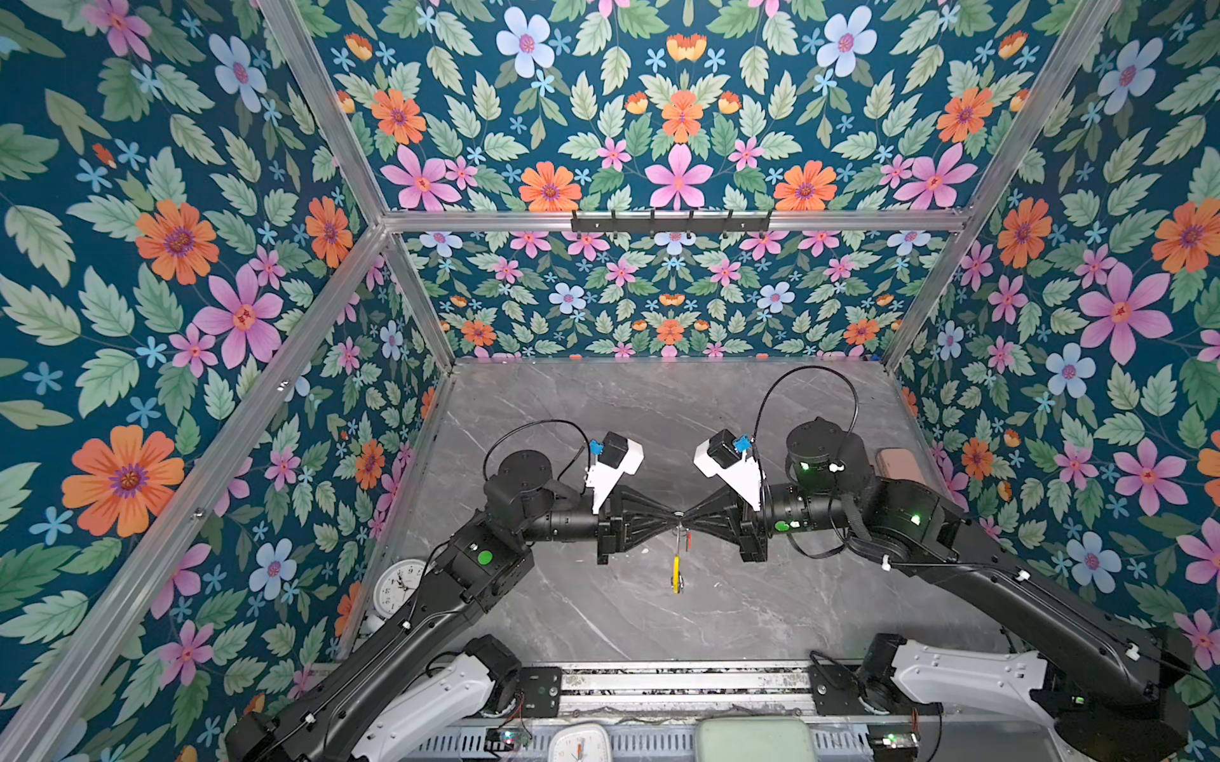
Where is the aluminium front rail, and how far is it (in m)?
(785, 676), 0.772 m
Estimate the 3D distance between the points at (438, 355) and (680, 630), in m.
0.902
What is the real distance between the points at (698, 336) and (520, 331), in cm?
45.9
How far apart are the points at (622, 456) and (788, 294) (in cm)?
75.9
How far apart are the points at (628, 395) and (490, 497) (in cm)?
68.2
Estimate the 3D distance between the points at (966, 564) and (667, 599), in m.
0.541
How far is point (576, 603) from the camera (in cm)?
85.0
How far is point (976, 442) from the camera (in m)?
0.964
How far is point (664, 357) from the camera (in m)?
1.269
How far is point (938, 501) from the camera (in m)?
0.456
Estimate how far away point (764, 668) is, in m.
0.788
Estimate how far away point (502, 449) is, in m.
1.064
